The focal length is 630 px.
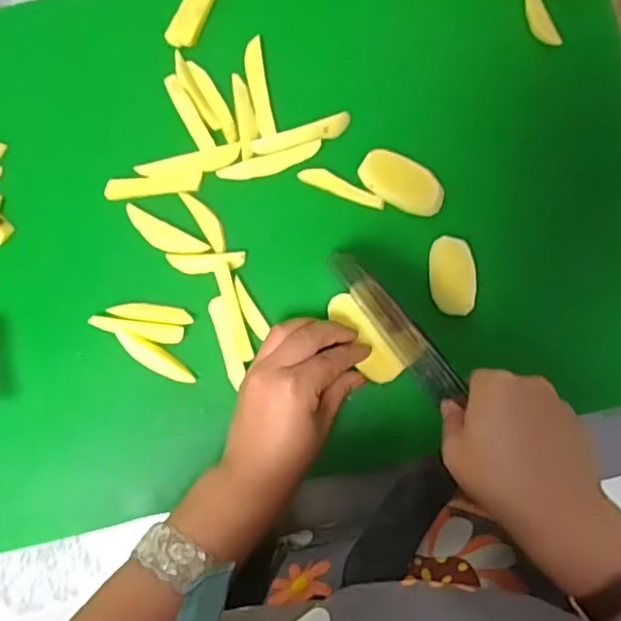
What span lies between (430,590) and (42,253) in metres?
0.365

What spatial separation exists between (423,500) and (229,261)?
8.45 inches

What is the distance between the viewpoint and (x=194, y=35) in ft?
1.584

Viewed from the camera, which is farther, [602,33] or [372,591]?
[602,33]

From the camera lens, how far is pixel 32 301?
0.475 meters

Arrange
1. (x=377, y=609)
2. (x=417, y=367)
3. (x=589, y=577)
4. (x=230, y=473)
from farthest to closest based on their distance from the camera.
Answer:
(x=417, y=367), (x=230, y=473), (x=589, y=577), (x=377, y=609)

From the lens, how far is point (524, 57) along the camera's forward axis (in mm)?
482

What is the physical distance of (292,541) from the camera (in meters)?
0.419

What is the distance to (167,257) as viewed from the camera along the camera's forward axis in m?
0.471

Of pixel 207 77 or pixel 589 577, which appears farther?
pixel 207 77

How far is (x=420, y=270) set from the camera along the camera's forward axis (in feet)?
1.552

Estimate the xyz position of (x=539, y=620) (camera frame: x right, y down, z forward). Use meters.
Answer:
(0.088, 0.119, 0.243)

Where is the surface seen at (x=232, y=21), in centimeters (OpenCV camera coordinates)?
(-6.0, -22.1, 48.6)

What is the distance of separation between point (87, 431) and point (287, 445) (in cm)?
17.4

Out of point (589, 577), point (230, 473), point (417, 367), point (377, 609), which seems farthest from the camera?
point (417, 367)

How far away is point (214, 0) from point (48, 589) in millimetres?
462

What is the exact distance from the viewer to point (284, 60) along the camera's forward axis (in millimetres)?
494

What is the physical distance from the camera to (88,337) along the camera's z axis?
18.64 inches

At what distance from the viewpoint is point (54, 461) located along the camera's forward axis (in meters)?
0.483

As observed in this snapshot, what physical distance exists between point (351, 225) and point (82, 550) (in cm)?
31.8

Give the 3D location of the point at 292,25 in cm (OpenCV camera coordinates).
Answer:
(-1.4, -22.1, 49.2)

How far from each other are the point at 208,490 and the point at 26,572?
0.633 feet

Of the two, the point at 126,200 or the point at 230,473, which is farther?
the point at 126,200
